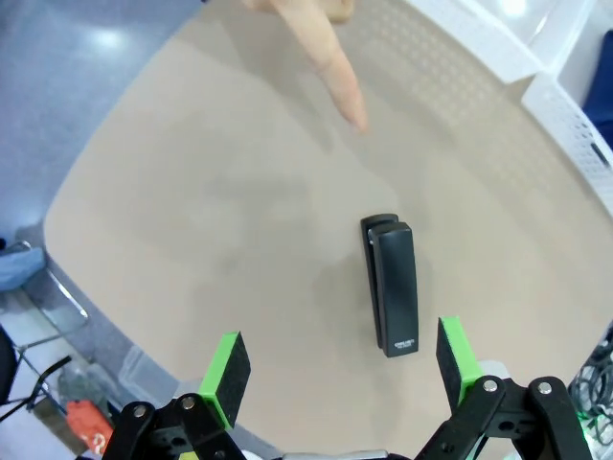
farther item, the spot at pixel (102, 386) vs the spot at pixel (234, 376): spot at pixel (102, 386)
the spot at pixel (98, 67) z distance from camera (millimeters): 1164
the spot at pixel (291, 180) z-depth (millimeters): 296
